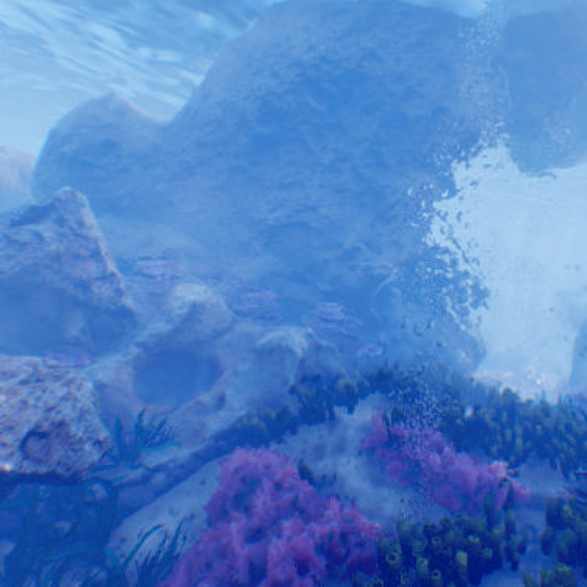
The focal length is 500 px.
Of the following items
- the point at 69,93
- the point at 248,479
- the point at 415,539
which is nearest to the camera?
the point at 415,539

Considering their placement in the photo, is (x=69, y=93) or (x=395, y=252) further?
(x=69, y=93)

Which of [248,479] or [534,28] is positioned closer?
[248,479]

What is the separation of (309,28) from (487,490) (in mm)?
13395

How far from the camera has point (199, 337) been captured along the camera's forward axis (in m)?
12.2

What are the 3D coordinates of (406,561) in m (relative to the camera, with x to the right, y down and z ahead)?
(1.46, 3.24, 6.58)

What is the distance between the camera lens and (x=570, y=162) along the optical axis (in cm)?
1971

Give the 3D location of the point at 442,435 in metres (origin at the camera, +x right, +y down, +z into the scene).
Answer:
(2.50, 2.29, 8.36)

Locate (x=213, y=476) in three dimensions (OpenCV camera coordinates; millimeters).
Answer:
(-1227, 2985, 9337)

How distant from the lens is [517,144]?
59.8ft

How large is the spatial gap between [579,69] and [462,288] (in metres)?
8.34

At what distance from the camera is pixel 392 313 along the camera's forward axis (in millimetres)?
16057

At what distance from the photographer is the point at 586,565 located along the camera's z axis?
5728 millimetres

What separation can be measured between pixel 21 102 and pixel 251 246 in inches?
1287

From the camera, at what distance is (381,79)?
15.0 m

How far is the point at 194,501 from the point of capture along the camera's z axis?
8.96 m

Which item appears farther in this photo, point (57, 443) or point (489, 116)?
point (489, 116)

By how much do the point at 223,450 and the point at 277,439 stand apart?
1077 mm

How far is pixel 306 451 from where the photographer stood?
910 cm

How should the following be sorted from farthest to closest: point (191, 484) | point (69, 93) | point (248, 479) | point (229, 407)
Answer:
point (69, 93) → point (229, 407) → point (191, 484) → point (248, 479)

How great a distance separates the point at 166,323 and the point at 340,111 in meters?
8.54

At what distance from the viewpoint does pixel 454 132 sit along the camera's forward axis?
14.5 meters

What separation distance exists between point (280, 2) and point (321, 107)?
13.4ft
